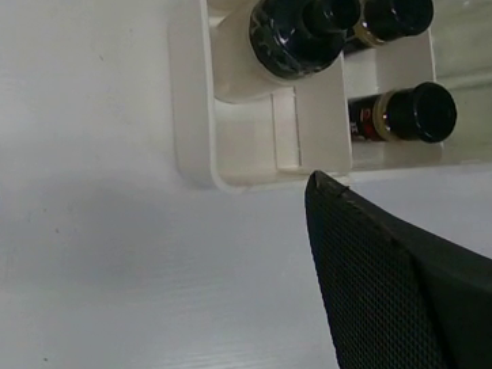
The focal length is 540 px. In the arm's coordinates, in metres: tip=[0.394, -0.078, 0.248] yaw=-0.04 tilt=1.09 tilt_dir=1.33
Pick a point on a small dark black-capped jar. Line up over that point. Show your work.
Small dark black-capped jar: at (420, 113)
Spot straight below the gripper: (38, 194)
Gap right in the picture ≈ 0.224 m
Gap up in the picture ≈ 0.054 m
Picture right, in the arm's axes = (cos(yaw), sin(yaw)) = (cos(-0.04), sin(-0.04)) = (0.999, -0.040)
Picture up, in the arm's axes = (-sin(yaw), cos(yaw)) = (0.040, 0.999)
Move = gap right * picture right + gap up * picture up = 0.224 * (0.999, -0.040) + 0.054 * (0.040, 0.999) = (0.226, 0.045) m
Target = tip + move = (0.394, -0.078) + (0.226, 0.045) = (0.620, -0.033) m
Length of the move = sqrt(0.226^2 + 0.045^2) = 0.230 m
Lined up to begin with (within 0.02 m)? 0.230 >= 0.02, so no
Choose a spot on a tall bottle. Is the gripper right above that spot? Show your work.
Tall bottle: at (284, 38)
Spot straight below the gripper: (38, 194)
Gap right in the picture ≈ 0.120 m
Gap up in the picture ≈ 0.089 m
Picture right, in the arm's axes = (cos(yaw), sin(yaw)) = (cos(-0.04), sin(-0.04)) = (0.999, -0.040)
Picture up, in the arm's axes = (-sin(yaw), cos(yaw)) = (0.040, 0.999)
Move = gap right * picture right + gap up * picture up = 0.120 * (0.999, -0.040) + 0.089 * (0.040, 0.999) = (0.123, 0.084) m
Target = tip + move = (0.394, -0.078) + (0.123, 0.084) = (0.517, 0.006) m
Length of the move = sqrt(0.123^2 + 0.084^2) = 0.149 m
Lined up (within 0.02 m)? 0.149 >= 0.02, so no
